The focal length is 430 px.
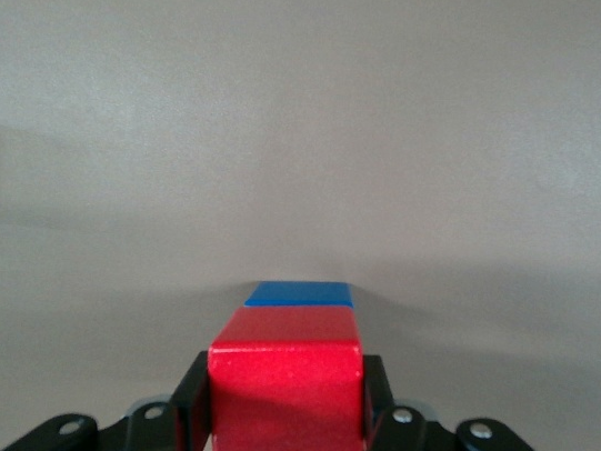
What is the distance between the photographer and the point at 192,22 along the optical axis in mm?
231

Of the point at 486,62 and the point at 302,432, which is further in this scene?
the point at 486,62

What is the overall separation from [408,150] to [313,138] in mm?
51

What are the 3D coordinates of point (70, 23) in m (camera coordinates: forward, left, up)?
(0.236, 0.124, 0.109)

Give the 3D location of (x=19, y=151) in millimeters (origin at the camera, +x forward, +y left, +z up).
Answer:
(242, 155, 41)

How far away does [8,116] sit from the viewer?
24.1 cm

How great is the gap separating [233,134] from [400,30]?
105mm

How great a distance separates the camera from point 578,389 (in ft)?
0.76

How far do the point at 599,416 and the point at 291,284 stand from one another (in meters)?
0.19

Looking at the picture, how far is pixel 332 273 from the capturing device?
0.23 meters

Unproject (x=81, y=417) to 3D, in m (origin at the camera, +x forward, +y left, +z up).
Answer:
(0.114, 0.057, -0.050)

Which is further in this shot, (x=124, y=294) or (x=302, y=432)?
(x=124, y=294)

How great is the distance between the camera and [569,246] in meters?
0.23

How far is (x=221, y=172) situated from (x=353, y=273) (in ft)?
0.30

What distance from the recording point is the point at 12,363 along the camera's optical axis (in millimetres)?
251

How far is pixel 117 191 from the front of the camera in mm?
240

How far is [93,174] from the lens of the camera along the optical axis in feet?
0.79

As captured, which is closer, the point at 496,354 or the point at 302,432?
the point at 302,432

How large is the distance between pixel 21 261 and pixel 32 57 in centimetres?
11.2

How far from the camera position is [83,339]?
24.7 cm

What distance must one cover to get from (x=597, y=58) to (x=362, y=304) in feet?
0.60
